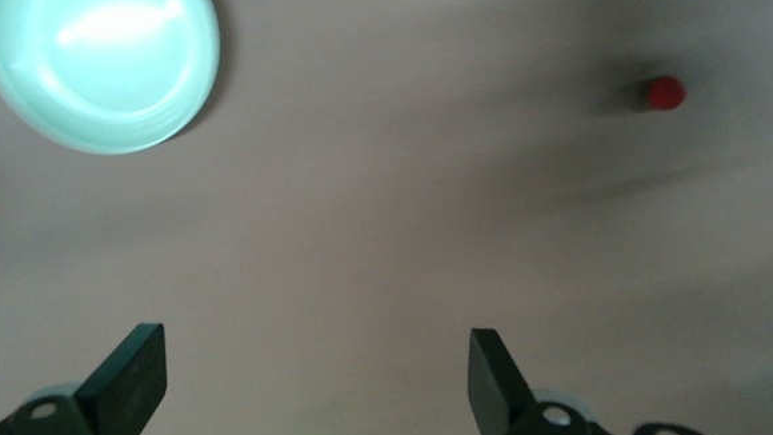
Q: Need to align with the smooth round mint plate at x=99, y=30: what's my horizontal and vertical correction (millimeters)? Roughly is fine. Number only. Count right and up as positive.
A: -213, +153
Q: Forward distance along the approach axis, fingertips to the smooth round mint plate at x=99, y=30 (millimeters)? Roughly is fine. Number only.
A: 304
